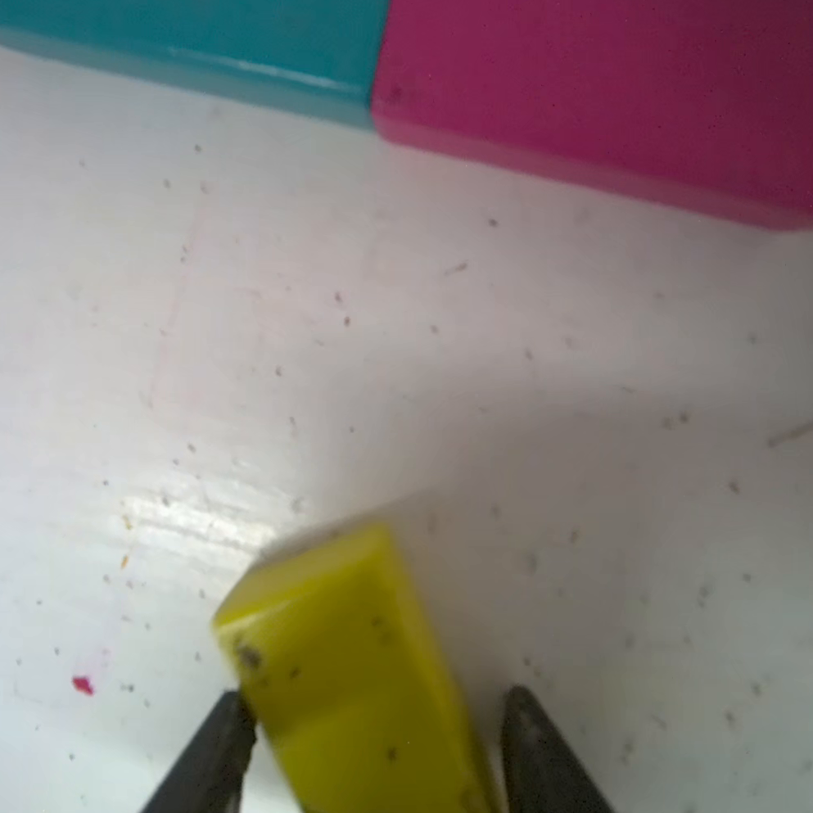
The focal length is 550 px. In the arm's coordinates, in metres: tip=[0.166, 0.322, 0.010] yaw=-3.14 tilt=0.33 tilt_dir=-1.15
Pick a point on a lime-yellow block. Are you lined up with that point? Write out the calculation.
Lime-yellow block: at (342, 642)
Going straight down, the gripper lands at: (364, 721)
Offset right in the image ~ -0.002 m
Offset up in the image ~ 0.022 m
Image right, in the arm's axes = (cos(yaw), sin(yaw)) = (cos(-3.14), sin(-3.14)) = (-1.000, -0.002)
Image up, in the arm's axes = (-sin(yaw), cos(yaw)) = (0.002, -1.000)
Move = offset right * image right + offset up * image up = -0.002 * (-1.000, -0.002) + 0.022 * (0.002, -1.000) = (0.002, -0.022) m
Goal = tip + move = (0.166, 0.322) + (0.002, -0.022) = (0.168, 0.300) m
Length of the move = sqrt(0.002**2 + (-0.022)**2) = 0.022 m
Lined up (within 0.02 m)? 0.022 >= 0.02, so no
